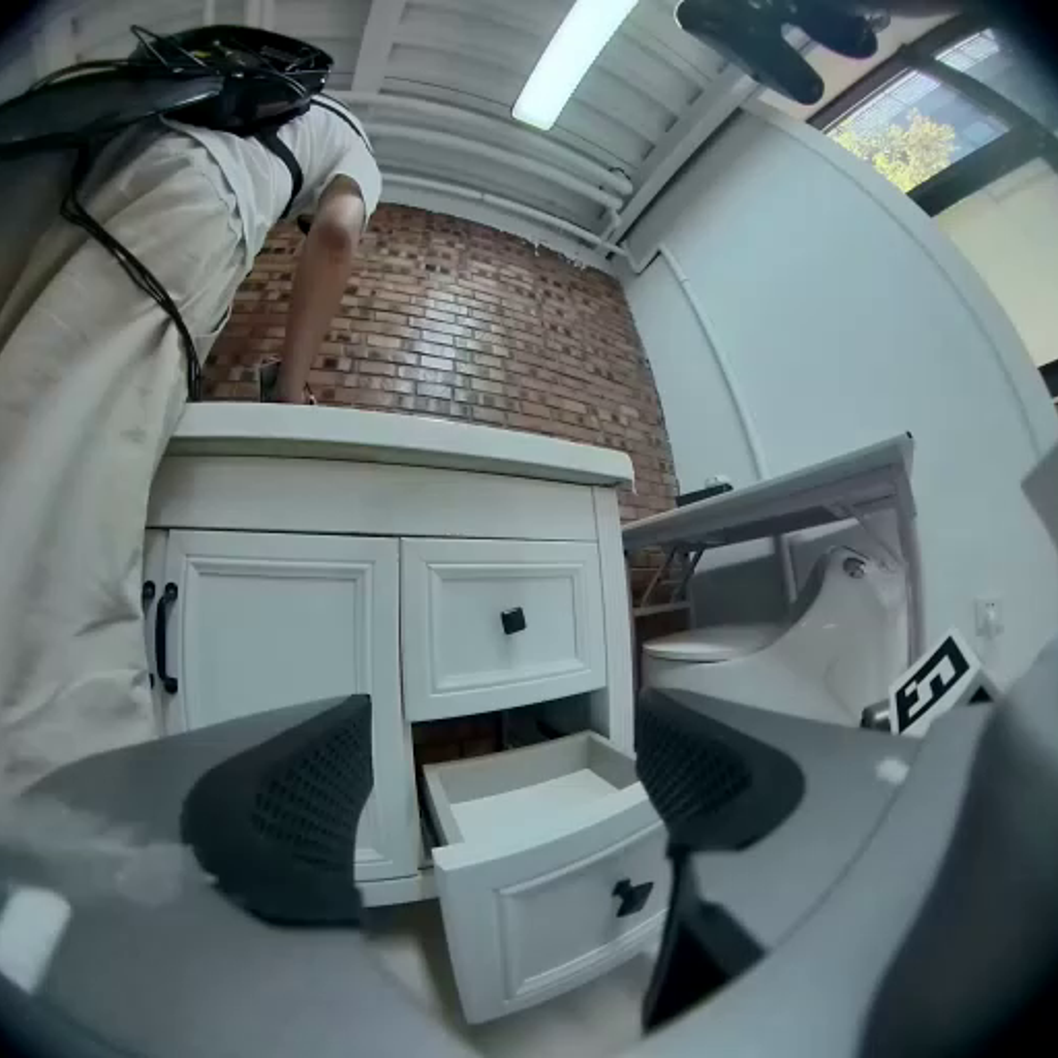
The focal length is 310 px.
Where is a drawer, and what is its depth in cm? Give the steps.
Location: (499, 618)
Endpoints: (503, 542), (503, 707)
Apparent size = 707 - 542 = 165 px
Real size ~ 21.6 cm
Depth = focal length * real size / apparent size = 310 * 21.6 / 165 = 40.6 cm
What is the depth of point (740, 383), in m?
0.903
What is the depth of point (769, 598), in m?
0.784
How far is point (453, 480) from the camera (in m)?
0.407
